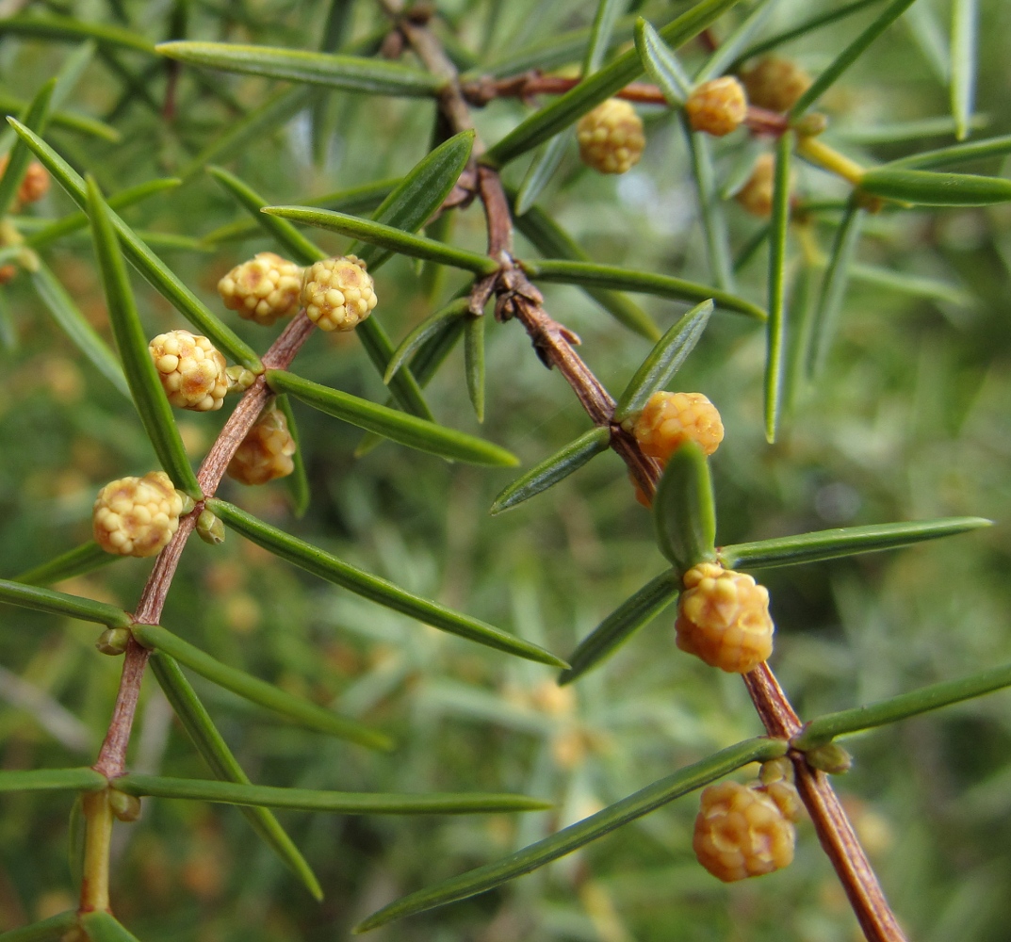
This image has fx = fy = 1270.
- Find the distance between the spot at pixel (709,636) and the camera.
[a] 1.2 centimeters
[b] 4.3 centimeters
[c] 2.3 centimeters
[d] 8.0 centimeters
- [b] 4.3 centimeters
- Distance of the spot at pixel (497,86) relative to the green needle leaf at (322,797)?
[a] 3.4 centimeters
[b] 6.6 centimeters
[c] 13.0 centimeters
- [a] 3.4 centimeters
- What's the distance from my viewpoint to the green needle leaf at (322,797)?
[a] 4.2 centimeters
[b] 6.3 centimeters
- [a] 4.2 centimeters
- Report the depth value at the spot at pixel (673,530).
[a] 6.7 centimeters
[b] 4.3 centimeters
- [b] 4.3 centimeters
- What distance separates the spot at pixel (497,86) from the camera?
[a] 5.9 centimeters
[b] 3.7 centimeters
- [a] 5.9 centimeters
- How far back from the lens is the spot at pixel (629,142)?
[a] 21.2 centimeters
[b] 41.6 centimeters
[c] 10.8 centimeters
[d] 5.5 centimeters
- [d] 5.5 centimeters
